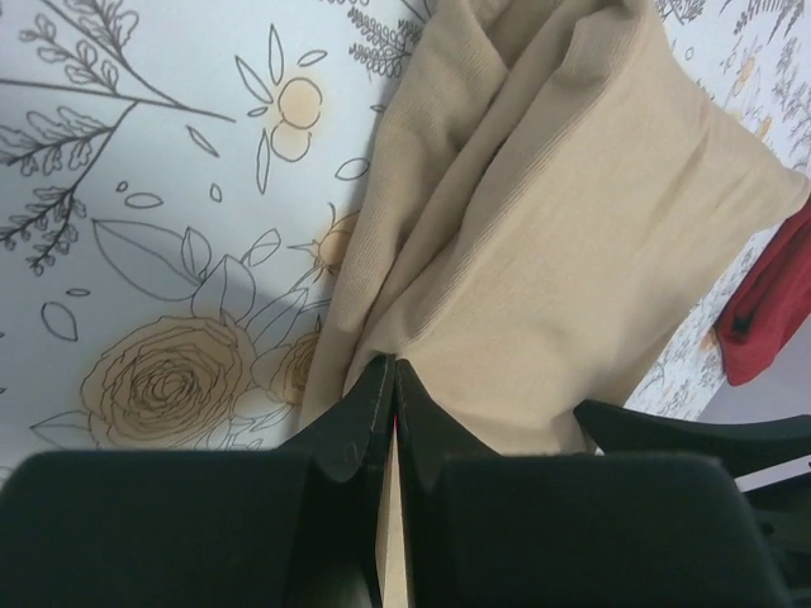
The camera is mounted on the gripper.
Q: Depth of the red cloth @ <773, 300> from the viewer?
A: 43.8 cm
